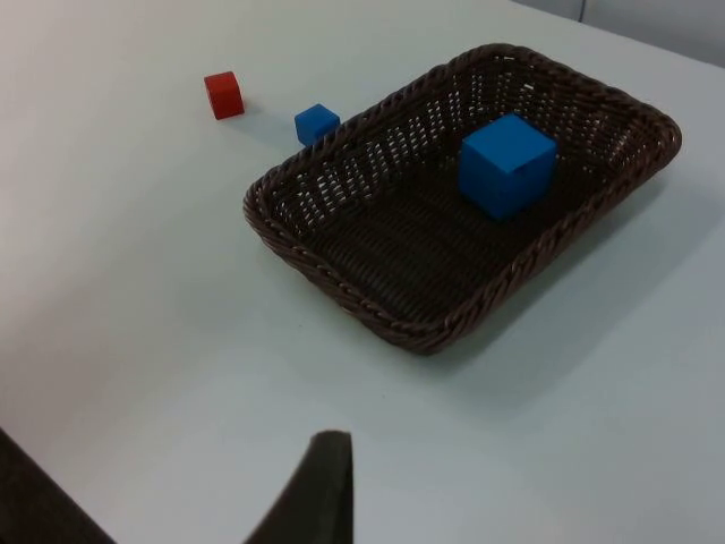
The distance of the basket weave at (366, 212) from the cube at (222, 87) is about 20.7 cm.
